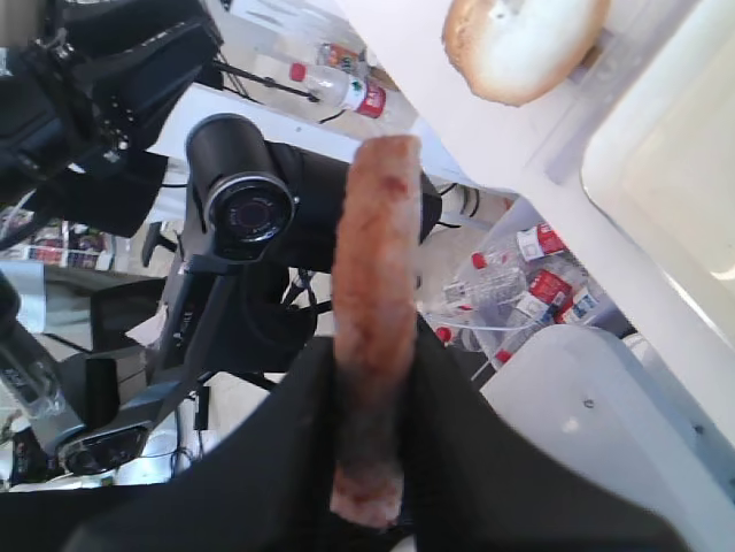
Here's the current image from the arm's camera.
Q1. I'd like to know the width of the patty. Give it in inches.
A1. 0.6 inches

Q2. From the image, estimate how long the patty really is.
A) 3.1 inches
B) 1.7 inches
C) 5.9 inches
A2. A)

